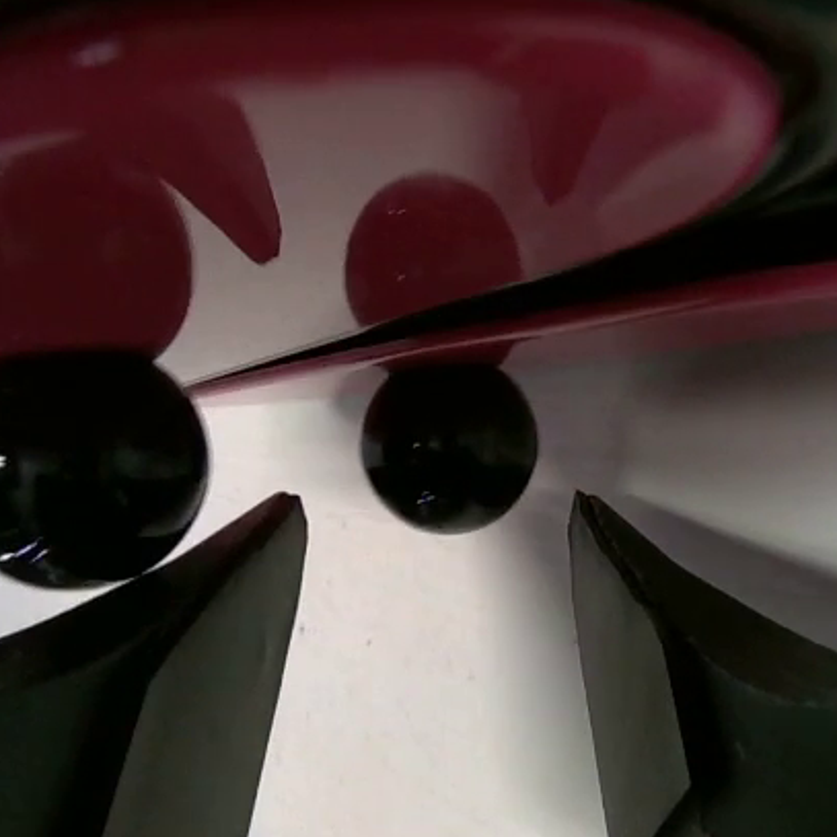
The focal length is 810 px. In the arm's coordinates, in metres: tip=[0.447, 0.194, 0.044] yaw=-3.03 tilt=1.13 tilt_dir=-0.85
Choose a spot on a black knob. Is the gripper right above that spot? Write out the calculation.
Black knob: at (70, 455)
Going straight down, the gripper lands at: (551, 500)
Error right in the picture ~ 0.020 m, ignoring height (the point only appears left of the landing spot because of the viewpoint)
Error up in the picture ~ 0.016 m
Picture right, in the arm's axes = (cos(yaw), sin(yaw)) = (cos(-3.03), sin(-3.03)) = (-0.994, -0.111)
Picture up, in the arm's axes = (-sin(yaw), cos(yaw)) = (0.111, -0.994)
Move = error right * picture right + error up * picture up = 0.020 * (-0.994, -0.111) + 0.016 * (0.111, -0.994) = (-0.018, -0.018) m
Target = tip + move = (0.447, 0.194) + (-0.018, -0.018) = (0.429, 0.176) m
Distance to move = sqrt((-0.018)**2 + (-0.018)**2) = 0.025 m
Lined up (within 0.02 m)? 0.025 >= 0.02, so no
